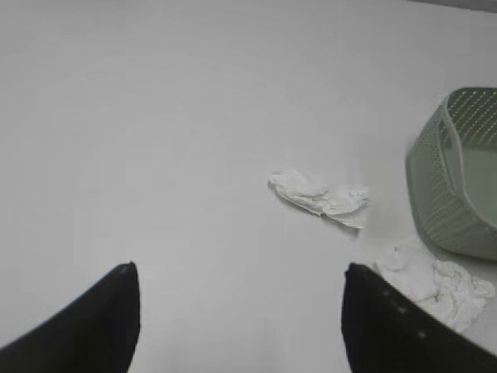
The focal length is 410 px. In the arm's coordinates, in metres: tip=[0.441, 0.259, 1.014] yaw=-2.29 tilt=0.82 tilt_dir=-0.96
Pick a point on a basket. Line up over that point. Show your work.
Basket: pixel (451, 159)
Where the gripper would land: (163, 348)
Error right in the image ≈ 0.250 m
Error up in the image ≈ 0.168 m
Image right, in the arm's axes = (cos(yaw), sin(yaw)) = (cos(-2.29), sin(-2.29)) = (-0.659, -0.752)
Image up, in the arm's axes = (-sin(yaw), cos(yaw)) = (0.752, -0.659)
Move = error right × image right + error up × image up = 0.250 × (-0.659, -0.752) + 0.168 × (0.752, -0.659) = (-0.038, -0.299) m
Target = tip + move = (0.441, 0.259) + (-0.038, -0.299) = (0.403, -0.040) m
Length of the move = √((-0.038)² + (-0.299)²) = 0.301 m
Lined up before moving (within 0.02 m)? 0.301 ≥ 0.02, so no
